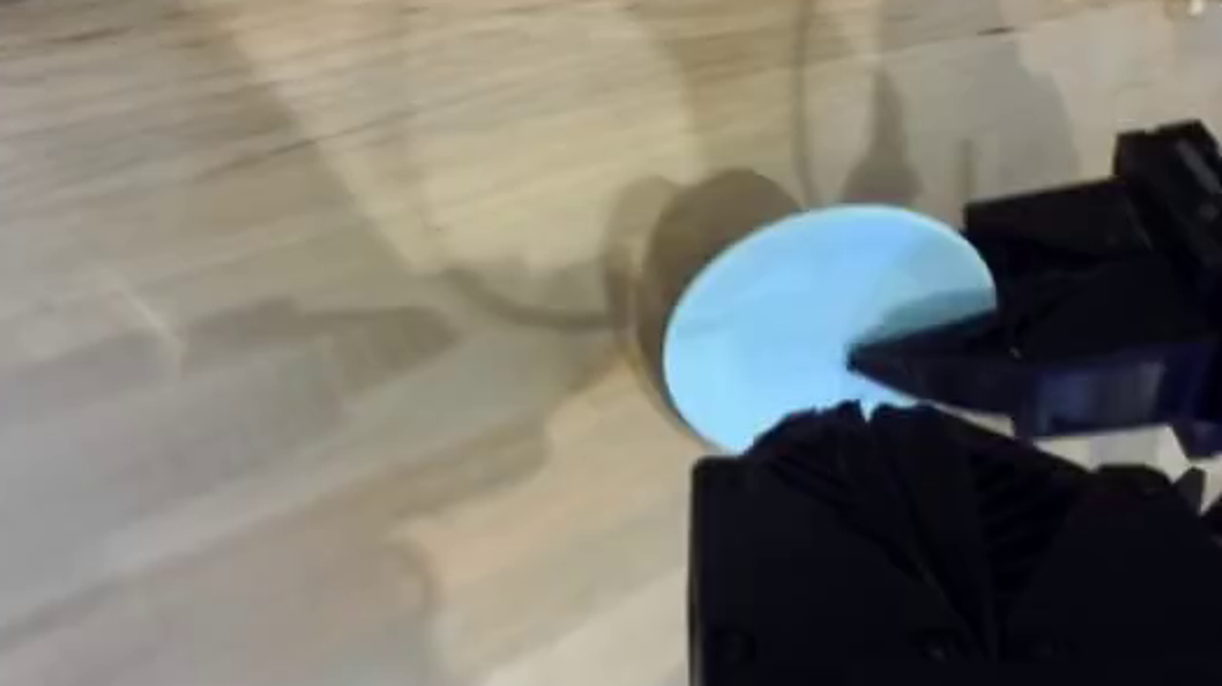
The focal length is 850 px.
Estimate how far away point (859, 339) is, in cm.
29.0
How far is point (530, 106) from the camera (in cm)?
24.6
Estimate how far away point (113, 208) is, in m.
0.19
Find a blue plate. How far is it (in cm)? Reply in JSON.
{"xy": [847, 274], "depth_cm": 27.2}
